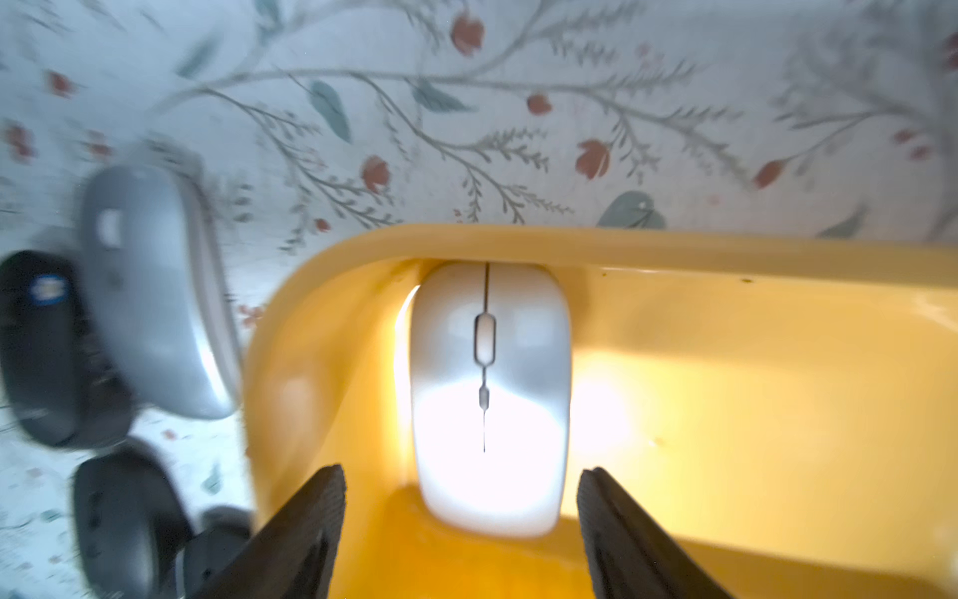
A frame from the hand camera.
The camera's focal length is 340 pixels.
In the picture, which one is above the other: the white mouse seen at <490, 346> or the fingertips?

The white mouse seen at <490, 346>.

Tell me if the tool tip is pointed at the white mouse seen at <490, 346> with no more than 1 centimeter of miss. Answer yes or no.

No.

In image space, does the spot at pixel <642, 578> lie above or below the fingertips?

Below.

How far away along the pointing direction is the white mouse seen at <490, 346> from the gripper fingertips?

Roughly 3.0 centimeters.

